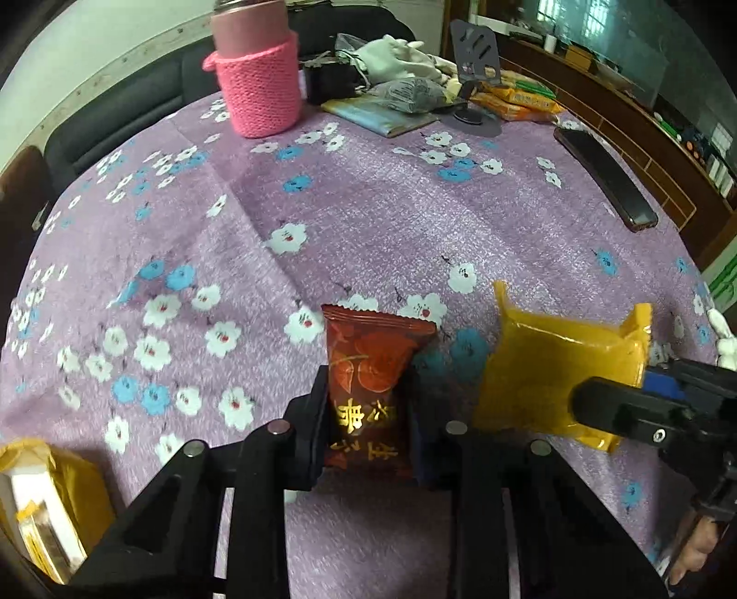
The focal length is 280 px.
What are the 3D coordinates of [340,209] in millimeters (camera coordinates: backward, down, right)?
(-171, -59, -16)

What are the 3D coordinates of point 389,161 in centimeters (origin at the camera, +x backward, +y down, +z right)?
(-18.5, -10.3, 1.7)

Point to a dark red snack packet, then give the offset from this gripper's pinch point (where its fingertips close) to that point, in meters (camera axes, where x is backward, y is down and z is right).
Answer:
(368, 382), offset (0.037, -0.008, 0.001)

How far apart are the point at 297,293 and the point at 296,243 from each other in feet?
0.110

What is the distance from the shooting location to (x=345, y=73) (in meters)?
0.239

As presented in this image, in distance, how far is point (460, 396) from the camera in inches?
4.74

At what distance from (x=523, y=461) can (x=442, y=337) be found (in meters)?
0.078

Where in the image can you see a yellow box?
(41, 507)

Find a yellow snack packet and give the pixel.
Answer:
(547,368)

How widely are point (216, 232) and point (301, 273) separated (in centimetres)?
6.7

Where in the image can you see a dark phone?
(604, 180)

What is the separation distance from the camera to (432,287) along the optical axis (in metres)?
0.148

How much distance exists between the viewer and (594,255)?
0.158 meters

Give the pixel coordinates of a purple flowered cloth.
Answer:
(368, 207)

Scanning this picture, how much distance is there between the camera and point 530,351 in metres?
0.088

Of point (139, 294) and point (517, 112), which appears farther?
point (517, 112)

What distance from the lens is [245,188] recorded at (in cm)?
18.2

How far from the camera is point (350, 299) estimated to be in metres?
0.144

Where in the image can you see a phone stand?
(474, 60)

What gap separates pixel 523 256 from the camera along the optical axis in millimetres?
157

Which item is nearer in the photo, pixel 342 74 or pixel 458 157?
pixel 458 157

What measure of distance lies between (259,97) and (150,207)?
139 mm

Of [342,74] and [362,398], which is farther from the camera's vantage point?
[342,74]
